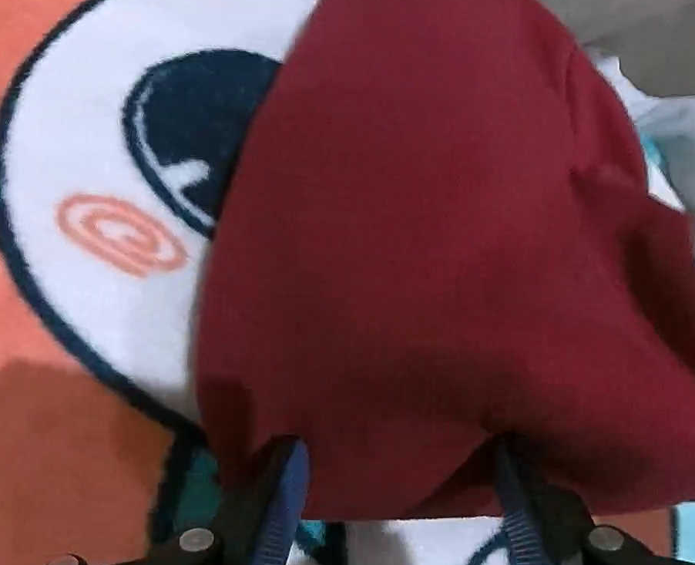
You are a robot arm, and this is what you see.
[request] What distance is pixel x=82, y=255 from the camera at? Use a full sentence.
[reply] Pixel x=82, y=255 lies at roughly 0.138 meters from the camera.
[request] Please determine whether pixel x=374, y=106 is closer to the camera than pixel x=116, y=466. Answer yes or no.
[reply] No
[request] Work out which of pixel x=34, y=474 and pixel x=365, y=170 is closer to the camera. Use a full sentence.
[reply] Out of pixel x=34, y=474 and pixel x=365, y=170, closest to the camera is pixel x=34, y=474.
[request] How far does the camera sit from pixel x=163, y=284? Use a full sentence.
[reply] In this image, the depth of pixel x=163, y=284 is roughly 0.148 meters.
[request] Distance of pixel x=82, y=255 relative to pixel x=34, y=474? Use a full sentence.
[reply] The estimated distance from pixel x=82, y=255 to pixel x=34, y=474 is 0.070 meters.
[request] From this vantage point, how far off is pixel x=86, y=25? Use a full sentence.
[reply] The picture puts pixel x=86, y=25 at a depth of 0.163 meters.
